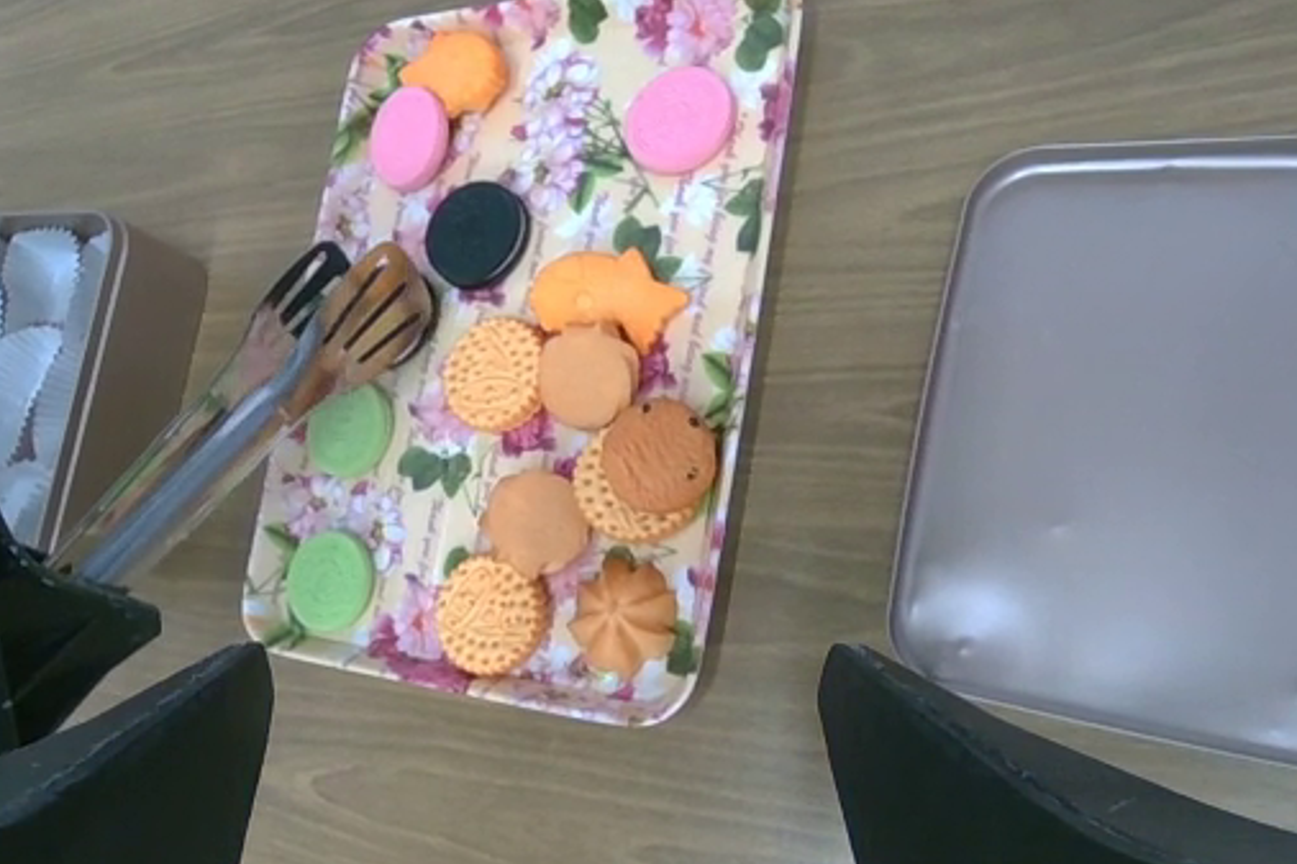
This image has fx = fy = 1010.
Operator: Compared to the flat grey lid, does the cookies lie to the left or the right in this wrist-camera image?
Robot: Left.
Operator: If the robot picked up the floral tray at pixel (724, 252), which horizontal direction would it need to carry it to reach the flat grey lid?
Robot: Right.
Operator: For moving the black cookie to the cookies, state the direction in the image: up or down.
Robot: Down.
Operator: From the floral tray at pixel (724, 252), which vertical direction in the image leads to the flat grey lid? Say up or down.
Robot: Down.
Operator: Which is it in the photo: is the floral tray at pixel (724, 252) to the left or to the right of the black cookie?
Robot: Right.
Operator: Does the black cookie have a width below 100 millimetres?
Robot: Yes.
